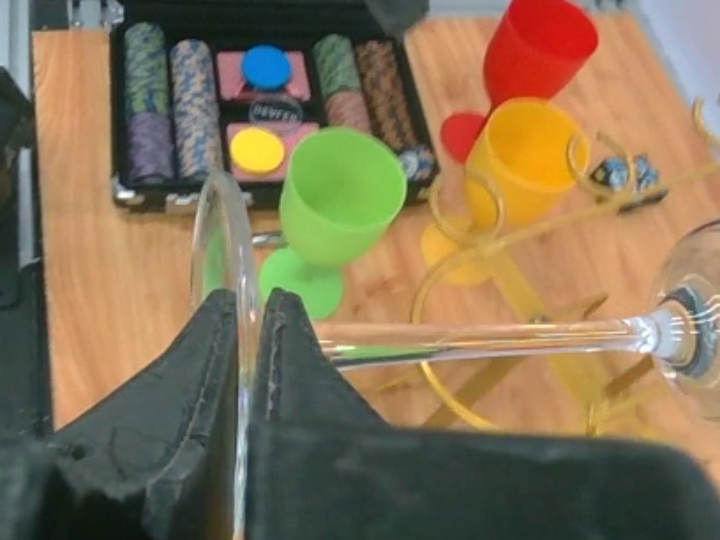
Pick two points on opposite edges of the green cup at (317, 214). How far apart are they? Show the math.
Actual size ≈ 7.1 cm
Edges: (283, 196), (373, 244)
Size in pixels = √((373 - 283)² + (244 - 196)²) = 102 px
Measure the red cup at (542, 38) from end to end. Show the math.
Actual size ≈ 10.8 cm
Edges: (491, 101), (573, 2)
Size in pixels = √((573 - 491)² + (101 - 2)²) = 129 px
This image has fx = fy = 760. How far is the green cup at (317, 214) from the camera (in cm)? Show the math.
Depth = focal length · actual size / size in pixels = 760 · 7.1 / 102 = 52.9 cm
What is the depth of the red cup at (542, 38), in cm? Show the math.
Depth = focal length · actual size / size in pixels = 760 · 10.8 / 129 = 63.6 cm
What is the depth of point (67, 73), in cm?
74.0
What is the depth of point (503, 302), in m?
0.68
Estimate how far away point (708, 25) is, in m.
0.85
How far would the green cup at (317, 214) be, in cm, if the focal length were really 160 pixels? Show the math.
Depth = focal length · actual size / size in pixels = 160 · 7.1 / 102 = 11.1 cm
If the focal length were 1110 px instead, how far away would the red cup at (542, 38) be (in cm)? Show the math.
Depth = focal length · actual size / size in pixels = 1110 · 10.8 / 129 = 92.9 cm
